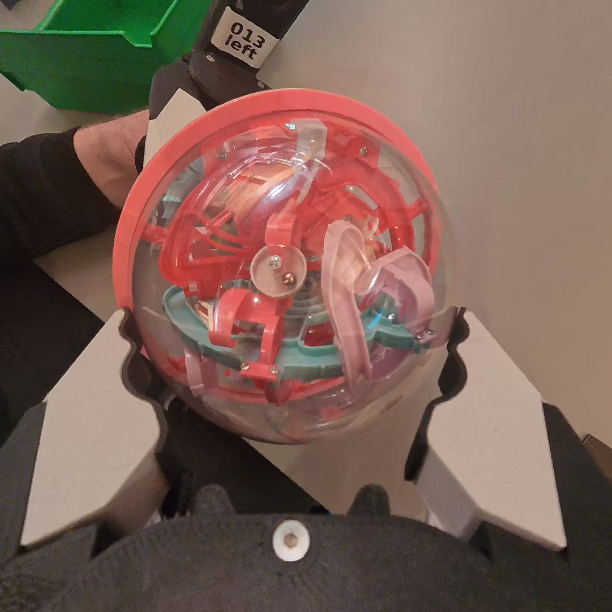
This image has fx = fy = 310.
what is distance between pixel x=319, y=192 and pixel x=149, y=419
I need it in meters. Approximately 0.096 m.
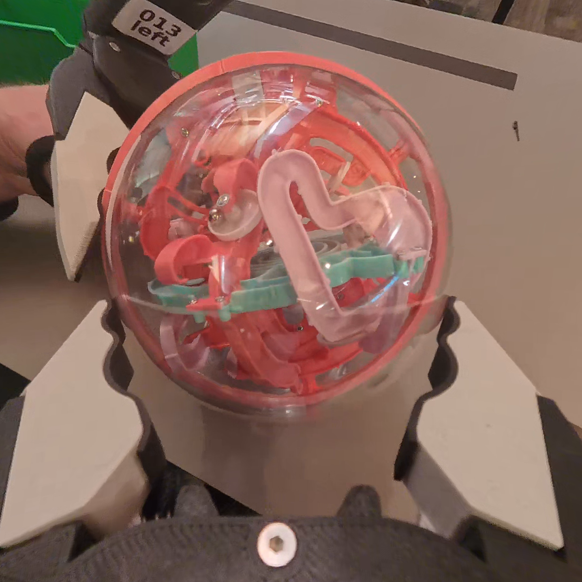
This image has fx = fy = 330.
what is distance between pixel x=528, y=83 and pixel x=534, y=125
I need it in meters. Approximately 0.099 m.
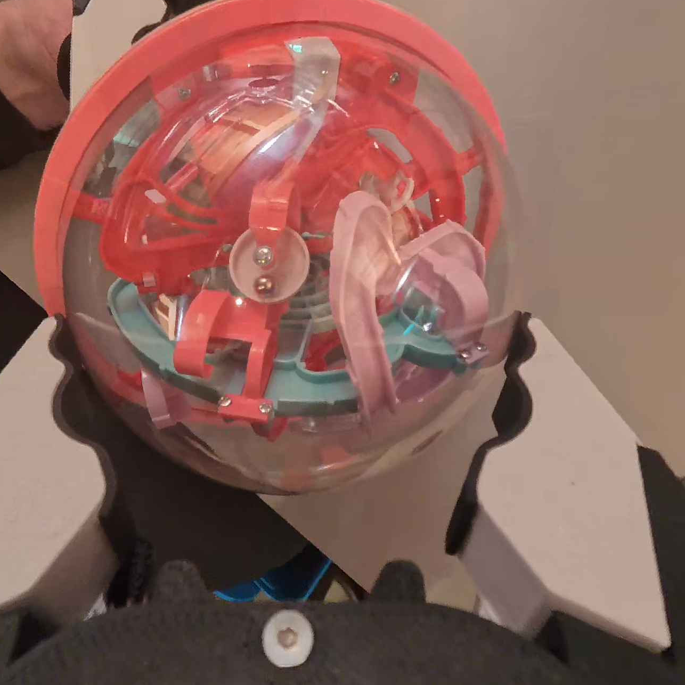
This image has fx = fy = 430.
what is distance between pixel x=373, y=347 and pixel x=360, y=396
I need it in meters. Approximately 0.014 m.
